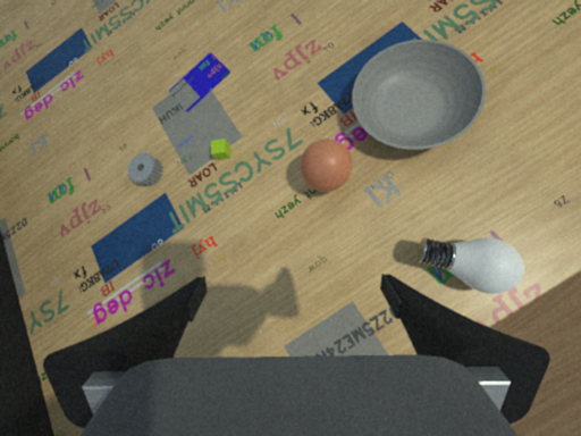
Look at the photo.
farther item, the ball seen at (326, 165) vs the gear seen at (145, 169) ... The gear.
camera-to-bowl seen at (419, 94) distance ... 30.4 centimetres.
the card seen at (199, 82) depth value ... 38.1 centimetres.
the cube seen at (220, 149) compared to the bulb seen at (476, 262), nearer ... The bulb.
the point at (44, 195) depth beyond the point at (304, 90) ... 5.9 centimetres.
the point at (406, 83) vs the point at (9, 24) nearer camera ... The point at (406, 83).
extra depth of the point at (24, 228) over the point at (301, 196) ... 8.3 centimetres.
